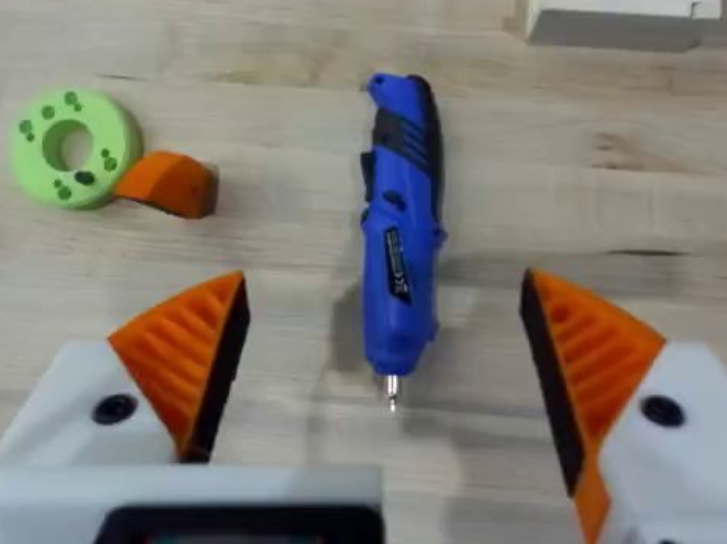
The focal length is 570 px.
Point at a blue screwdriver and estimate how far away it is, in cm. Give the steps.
Pixel: (403, 161)
Opposite edges: (400, 76), (405, 374)
Size in the image = sqrt((405 - 400)^2 + (374 - 76)^2) = 298 px
Physical size ≈ 19.8 cm
Distance from the camera = focal length * physical size / size in the image = 570 * 19.8 / 298 = 37.9 cm
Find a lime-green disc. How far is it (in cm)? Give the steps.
Pixel: (70, 109)
Opposite edges: (33, 197), (108, 100)
Size in the image = sqrt((108 - 33)^2 + (197 - 100)^2) = 123 px
Physical size ≈ 8.8 cm
Distance from the camera = focal length * physical size / size in the image = 570 * 8.8 / 123 = 40.8 cm
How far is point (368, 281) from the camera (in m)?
0.37
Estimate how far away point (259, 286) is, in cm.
41.5
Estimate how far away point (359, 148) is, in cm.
41.8
